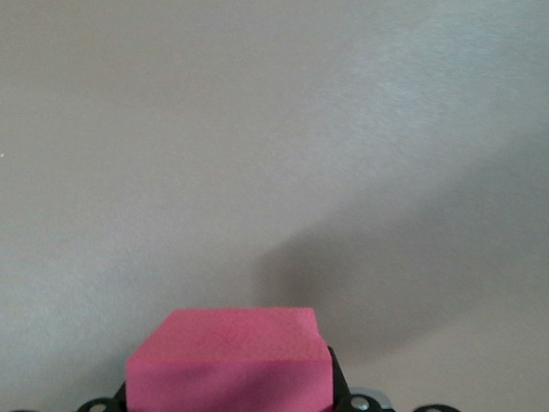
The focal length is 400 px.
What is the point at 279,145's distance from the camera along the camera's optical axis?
226 millimetres

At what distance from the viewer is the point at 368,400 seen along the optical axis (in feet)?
0.370

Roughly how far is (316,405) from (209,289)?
11.8 cm

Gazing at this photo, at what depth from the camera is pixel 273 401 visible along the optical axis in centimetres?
12.3

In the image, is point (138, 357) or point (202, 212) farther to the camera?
point (202, 212)

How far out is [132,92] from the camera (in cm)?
23.1

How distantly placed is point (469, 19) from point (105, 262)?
245mm

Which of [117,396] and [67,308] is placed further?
[67,308]

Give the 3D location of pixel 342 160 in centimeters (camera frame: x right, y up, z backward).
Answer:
(3.7, 2.5, -22.4)

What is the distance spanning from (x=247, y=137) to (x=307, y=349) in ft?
0.429

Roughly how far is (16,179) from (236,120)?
13.8 centimetres

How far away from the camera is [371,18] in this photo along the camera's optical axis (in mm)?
221

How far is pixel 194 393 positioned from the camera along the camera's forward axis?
12.2 cm

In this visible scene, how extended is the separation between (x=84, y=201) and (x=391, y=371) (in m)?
0.202

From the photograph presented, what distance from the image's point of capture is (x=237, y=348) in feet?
0.435

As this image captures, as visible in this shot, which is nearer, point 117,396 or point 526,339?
point 117,396

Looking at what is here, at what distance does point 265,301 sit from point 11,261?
0.156 metres

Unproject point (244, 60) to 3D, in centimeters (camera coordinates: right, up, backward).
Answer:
(-1.7, 8.1, -22.6)

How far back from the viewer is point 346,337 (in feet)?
0.737

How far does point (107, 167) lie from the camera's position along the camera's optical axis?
232mm

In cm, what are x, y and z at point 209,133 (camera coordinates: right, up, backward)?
(-3.7, 4.1, -22.8)
